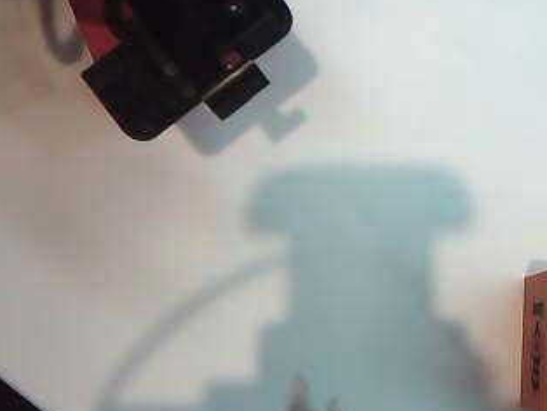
Prompt: depth of point (79, 309)
Response: Roughly 13.4 inches

Prompt: What is the distance between the camera and point (485, 359)?
Response: Roughly 12.5 inches

Prompt: depth from camera for point (65, 276)
Response: Roughly 13.5 inches

Prompt: Point (272, 302) — depth?
Response: Roughly 13.0 inches

